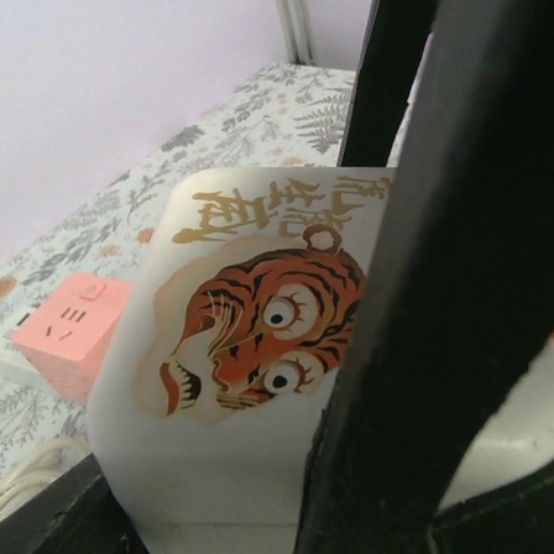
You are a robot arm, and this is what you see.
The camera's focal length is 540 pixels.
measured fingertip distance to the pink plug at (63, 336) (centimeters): 25.8
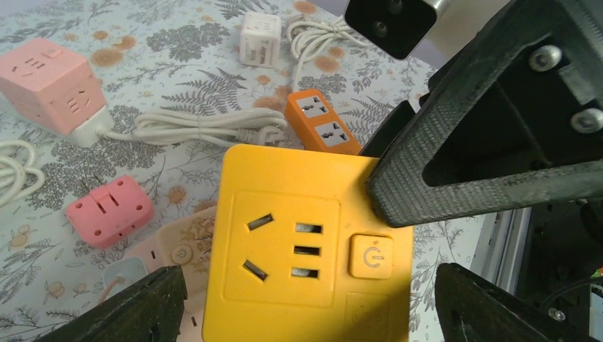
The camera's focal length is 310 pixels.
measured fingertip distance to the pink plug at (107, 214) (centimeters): 27.1
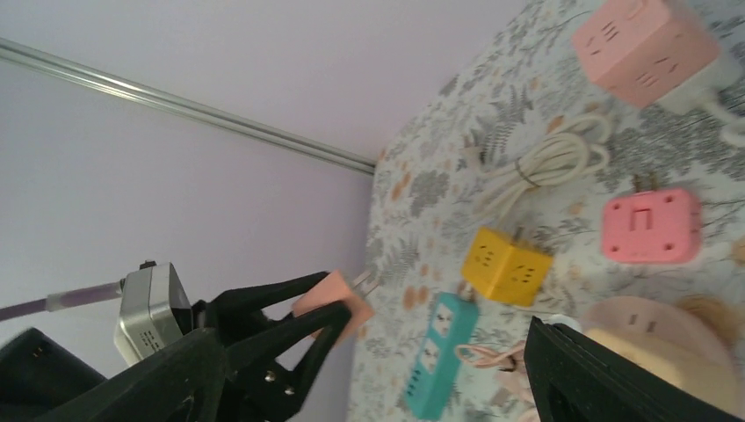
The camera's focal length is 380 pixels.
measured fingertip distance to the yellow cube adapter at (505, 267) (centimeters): 29.3
